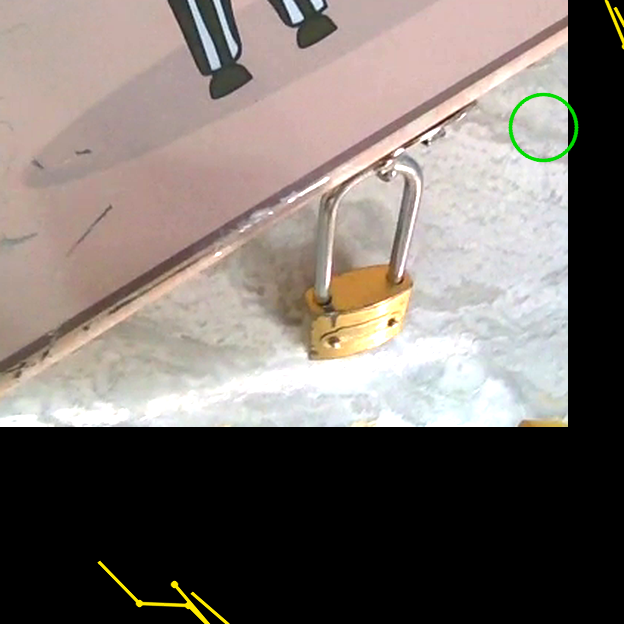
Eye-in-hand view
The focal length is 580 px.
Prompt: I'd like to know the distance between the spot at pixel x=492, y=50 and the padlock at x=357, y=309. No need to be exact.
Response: Roughly 9 cm.

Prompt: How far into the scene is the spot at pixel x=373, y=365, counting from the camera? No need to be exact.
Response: Roughly 18 cm.

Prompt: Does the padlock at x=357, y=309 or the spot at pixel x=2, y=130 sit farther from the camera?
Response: The padlock at x=357, y=309.

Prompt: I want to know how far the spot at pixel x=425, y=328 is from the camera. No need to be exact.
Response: Roughly 18 cm.

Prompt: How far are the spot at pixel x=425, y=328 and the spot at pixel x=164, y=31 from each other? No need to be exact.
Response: Roughly 14 cm.

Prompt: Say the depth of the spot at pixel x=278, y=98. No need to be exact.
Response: Roughly 8 cm.

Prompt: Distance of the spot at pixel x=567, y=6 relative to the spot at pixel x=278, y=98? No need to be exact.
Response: Roughly 5 cm.

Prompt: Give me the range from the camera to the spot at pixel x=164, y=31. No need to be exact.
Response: Roughly 8 cm.

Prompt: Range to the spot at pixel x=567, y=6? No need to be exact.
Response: Roughly 10 cm.

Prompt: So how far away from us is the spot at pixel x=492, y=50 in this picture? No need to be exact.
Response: Roughly 9 cm.

